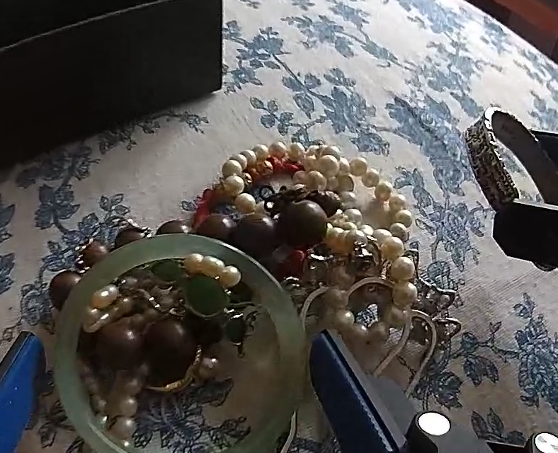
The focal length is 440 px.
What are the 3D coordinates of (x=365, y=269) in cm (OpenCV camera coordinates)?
(2.7, 1.3, 13.4)

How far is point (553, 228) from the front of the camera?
0.365 ft

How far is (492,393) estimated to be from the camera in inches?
5.25

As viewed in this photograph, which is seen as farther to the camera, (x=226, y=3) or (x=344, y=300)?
(x=226, y=3)

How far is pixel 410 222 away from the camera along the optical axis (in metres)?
0.170

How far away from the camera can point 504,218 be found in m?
0.120

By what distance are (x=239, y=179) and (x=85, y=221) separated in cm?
6.2

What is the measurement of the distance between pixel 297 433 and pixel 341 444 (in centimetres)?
2.9

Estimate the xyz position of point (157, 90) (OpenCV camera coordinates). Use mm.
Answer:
(-54, -63, 187)

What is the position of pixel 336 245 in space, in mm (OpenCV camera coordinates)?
(18, 6, 135)

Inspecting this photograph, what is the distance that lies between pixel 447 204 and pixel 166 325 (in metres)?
0.132

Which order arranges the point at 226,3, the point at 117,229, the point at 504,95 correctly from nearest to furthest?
the point at 117,229 < the point at 504,95 < the point at 226,3

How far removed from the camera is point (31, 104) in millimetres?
151

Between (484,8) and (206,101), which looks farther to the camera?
(484,8)

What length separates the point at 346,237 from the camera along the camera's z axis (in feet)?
0.441

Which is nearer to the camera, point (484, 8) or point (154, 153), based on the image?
point (154, 153)

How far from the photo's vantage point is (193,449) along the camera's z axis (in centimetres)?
11.2

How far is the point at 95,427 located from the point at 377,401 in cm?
7.2

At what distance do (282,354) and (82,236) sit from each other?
86mm

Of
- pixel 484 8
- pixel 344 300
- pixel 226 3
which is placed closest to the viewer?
pixel 344 300

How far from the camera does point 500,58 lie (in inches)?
11.57

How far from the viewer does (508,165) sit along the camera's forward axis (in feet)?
0.687

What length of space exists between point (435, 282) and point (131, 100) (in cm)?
15.0
